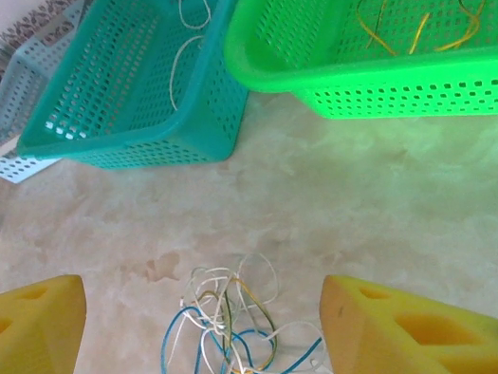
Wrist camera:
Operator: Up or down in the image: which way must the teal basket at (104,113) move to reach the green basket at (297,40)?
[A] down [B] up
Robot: B
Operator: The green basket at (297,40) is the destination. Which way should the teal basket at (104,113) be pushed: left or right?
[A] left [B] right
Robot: B
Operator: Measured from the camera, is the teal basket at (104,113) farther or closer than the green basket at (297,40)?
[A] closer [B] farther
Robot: B
